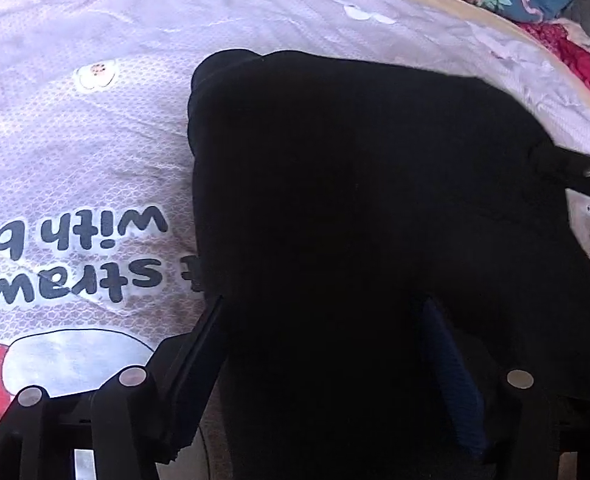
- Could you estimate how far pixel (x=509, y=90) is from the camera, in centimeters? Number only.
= 43
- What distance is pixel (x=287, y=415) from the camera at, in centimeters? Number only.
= 11
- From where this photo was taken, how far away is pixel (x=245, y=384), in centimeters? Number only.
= 11
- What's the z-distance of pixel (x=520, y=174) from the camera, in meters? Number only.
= 0.15
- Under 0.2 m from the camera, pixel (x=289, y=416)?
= Yes.
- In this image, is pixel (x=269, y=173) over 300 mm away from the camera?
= No.
